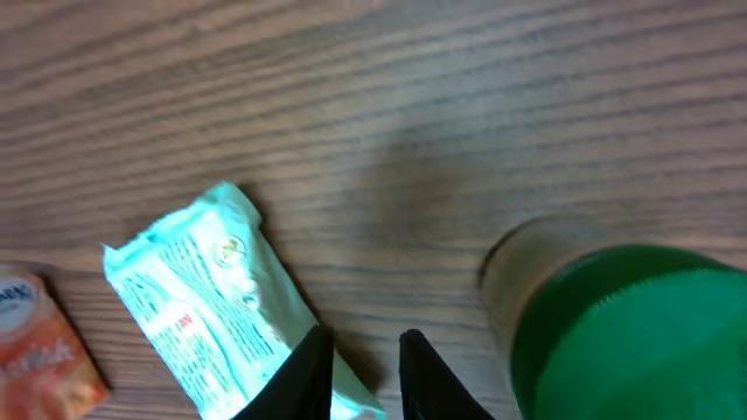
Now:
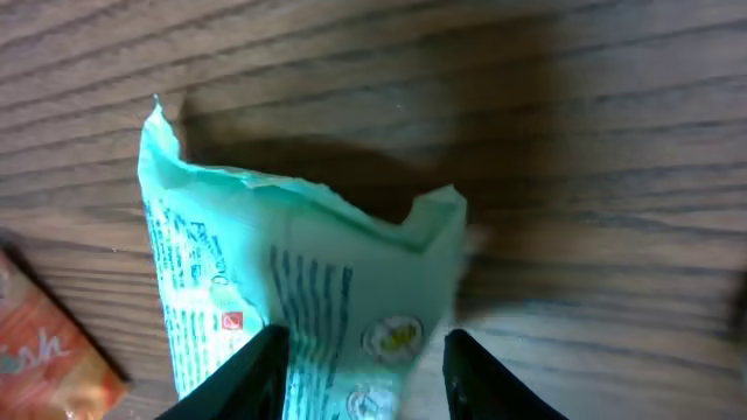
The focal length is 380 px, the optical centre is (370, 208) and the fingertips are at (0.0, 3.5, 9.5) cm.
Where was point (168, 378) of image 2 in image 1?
[146, 380]
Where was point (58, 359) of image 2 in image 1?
[66, 361]
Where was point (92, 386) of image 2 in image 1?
[85, 386]
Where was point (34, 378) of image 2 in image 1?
[49, 372]
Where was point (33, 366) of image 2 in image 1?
[49, 363]
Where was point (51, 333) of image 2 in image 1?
[64, 341]
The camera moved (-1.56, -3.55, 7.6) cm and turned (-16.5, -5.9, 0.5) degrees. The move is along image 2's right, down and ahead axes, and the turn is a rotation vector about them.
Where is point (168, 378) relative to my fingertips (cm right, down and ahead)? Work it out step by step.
In image 1: (146, 380)
Lens distortion: small
Corrected for the turn = (146, 380) rotated by (16.5, 5.9, -0.5) degrees = (212, 257)
Shift in y = 257 − 378 = -121 px
Pixels from centre = 257 − 208 = 49 px
Depth = (focal length × move down − pixels from centre × move ahead) ÷ shift = (380 × (-3.55) − 49 × 7.6) ÷ (-121) = (-1349 − 372.4) ÷ (-121) = -1721.4 ÷ (-121) = 14.2 cm
Right of the camera = (x − centre x) × depth ÷ focal length = (168 − 370) × 14.2 ÷ 380 = -7.5 cm
Down from the camera = (y − centre y) × depth ÷ focal length = (378 − 208) × 14.2 ÷ 380 = 6.4 cm
Offset = (right, down, depth) − fingertips = (-7.5, 6.4, 14.2) − (0.0, 3.5, 9.5) = (-7.5, 2.9, 4.7) cm
If I closed now, would that point be between the fingertips? no
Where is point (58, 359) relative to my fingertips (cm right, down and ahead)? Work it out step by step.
In image 1: (66, 361)
Lens distortion: small
Corrected for the turn = (66, 361) rotated by (16.5, 5.9, -0.5) degrees = (143, 240)
Shift in y = 240 − 359 = -119 px
Pixels from centre = 240 − 208 = 32 px
Depth = (focal length × move down − pixels from centre × move ahead) ÷ shift = (380 × (-3.55) − 32 × 7.6) ÷ (-119) = (-1349 − 243.2) ÷ (-119) = -1592.2 ÷ (-119) = 13.4 cm
Right of the camera = (x − centre x) × depth ÷ focal length = (58 − 370) × 13.4 ÷ 380 = -11.0 cm
Down from the camera = (y − centre y) × depth ÷ focal length = (359 − 208) × 13.4 ÷ 380 = 5.3 cm
Offset = (right, down, depth) − fingertips = (-11.0, 5.3, 13.4) − (0.0, 3.5, 9.5) = (-11.0, 1.8, 3.9) cm
If I closed now, would that point be between the fingertips? no
